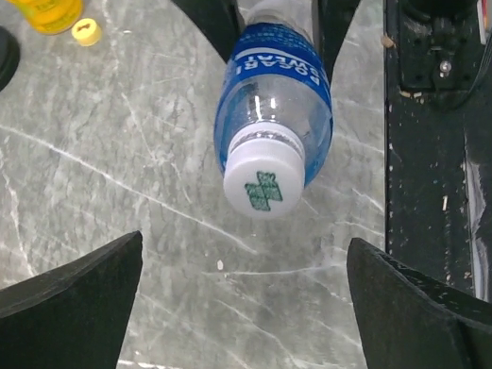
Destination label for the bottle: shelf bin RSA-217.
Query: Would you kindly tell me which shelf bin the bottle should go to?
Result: The bottle should go to shelf bin RSA-217.
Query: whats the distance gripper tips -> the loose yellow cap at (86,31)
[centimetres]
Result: 38.5cm.
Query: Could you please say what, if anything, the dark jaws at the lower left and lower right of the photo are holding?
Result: They don't appear to be holding anything, as the space between them is open.
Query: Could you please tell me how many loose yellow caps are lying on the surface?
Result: Just one.
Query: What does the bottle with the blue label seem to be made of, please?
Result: It seems to be made of clear plastic.
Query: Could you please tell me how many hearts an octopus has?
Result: Three hearts.
